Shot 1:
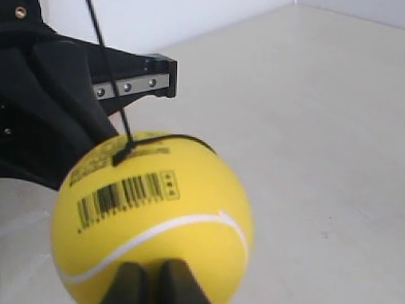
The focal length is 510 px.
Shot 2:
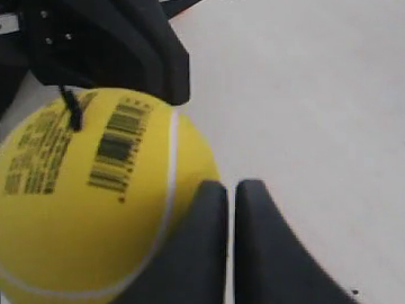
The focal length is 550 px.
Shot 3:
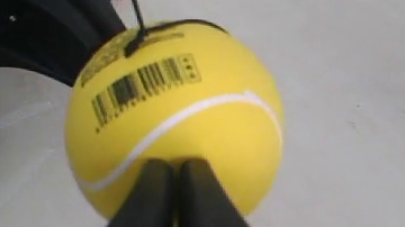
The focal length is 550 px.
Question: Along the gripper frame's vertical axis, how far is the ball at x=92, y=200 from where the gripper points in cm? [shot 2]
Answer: up 1.1

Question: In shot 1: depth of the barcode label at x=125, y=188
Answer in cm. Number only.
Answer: 12.0

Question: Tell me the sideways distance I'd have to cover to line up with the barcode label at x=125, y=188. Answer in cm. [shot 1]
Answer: left 0.6

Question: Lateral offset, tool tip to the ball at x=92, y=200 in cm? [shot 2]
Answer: left 2.7

